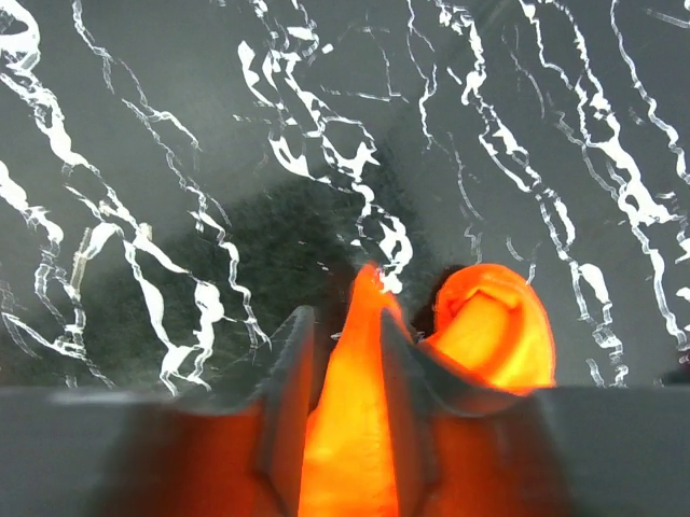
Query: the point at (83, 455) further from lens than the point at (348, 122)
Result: No
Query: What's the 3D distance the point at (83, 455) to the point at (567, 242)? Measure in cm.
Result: 26.9 centimetres
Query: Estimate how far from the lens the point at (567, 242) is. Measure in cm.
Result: 25.2 centimetres
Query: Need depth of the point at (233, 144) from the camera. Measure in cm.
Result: 22.6 centimetres
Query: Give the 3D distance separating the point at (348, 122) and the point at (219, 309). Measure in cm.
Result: 12.4 centimetres
